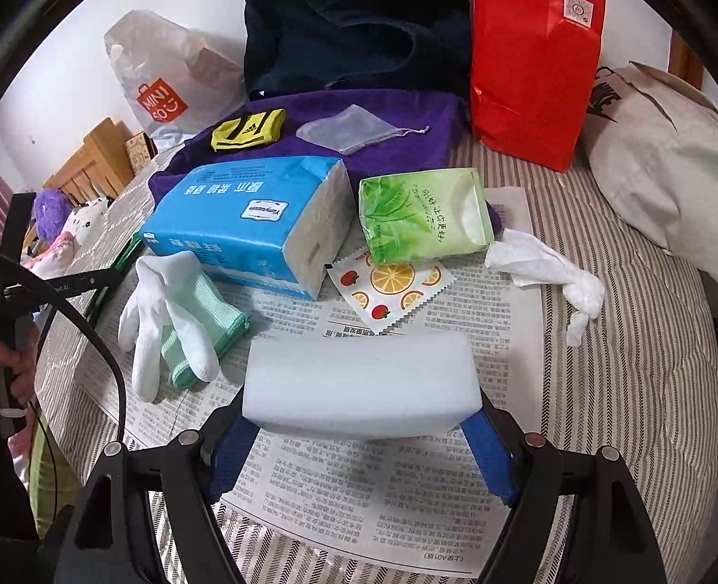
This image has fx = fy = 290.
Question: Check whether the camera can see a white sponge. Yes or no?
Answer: Yes

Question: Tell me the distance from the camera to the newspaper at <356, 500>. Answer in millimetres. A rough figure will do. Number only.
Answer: 111

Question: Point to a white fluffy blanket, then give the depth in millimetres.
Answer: Not in this picture

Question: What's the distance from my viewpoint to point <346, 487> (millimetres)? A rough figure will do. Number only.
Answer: 116

